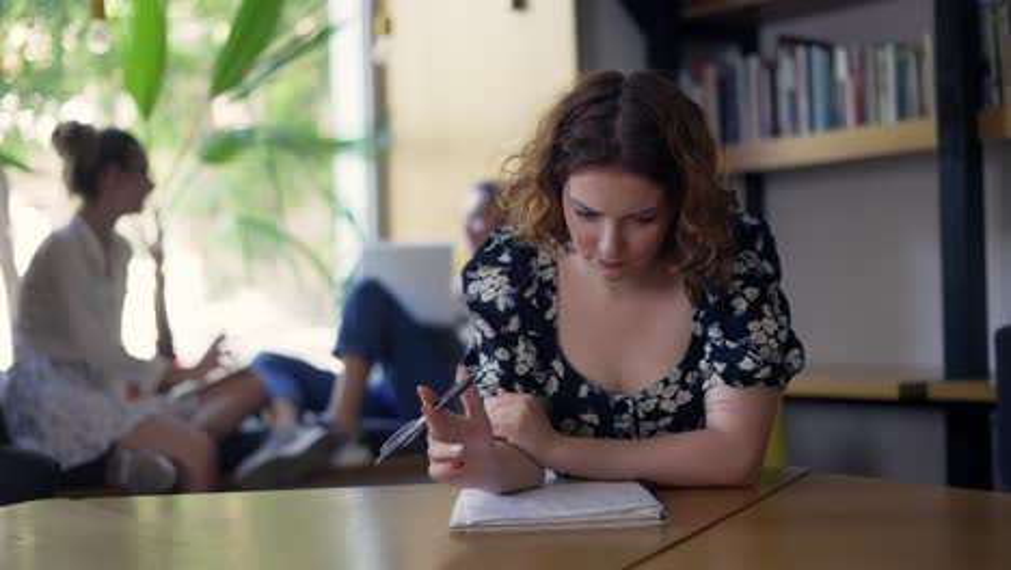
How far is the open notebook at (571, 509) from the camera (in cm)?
131.7
